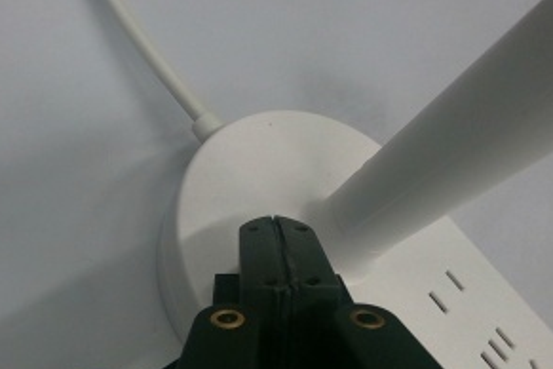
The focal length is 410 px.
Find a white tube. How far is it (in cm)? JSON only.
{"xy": [548, 84], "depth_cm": 6.3}
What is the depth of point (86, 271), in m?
0.13
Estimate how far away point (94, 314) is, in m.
0.12
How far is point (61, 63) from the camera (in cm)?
15.7
